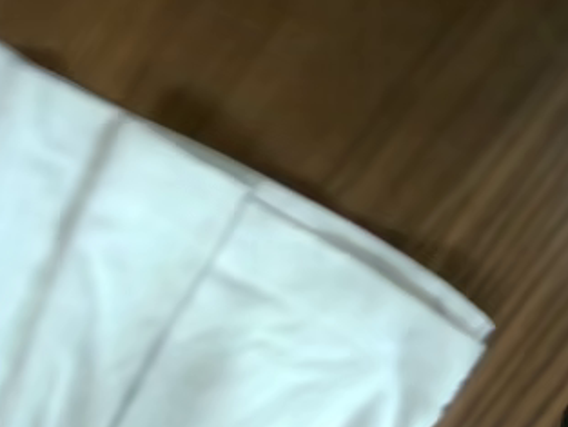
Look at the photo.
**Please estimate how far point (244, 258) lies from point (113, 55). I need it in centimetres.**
8.2 cm

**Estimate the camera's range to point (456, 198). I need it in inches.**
Its depth is about 7.5 in.

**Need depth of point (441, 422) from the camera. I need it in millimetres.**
Roughly 194 mm.

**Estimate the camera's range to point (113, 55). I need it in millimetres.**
Somewhere near 200 mm.

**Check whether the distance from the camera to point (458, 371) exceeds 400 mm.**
No.

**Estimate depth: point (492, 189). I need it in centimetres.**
I'd say 18.8 cm.

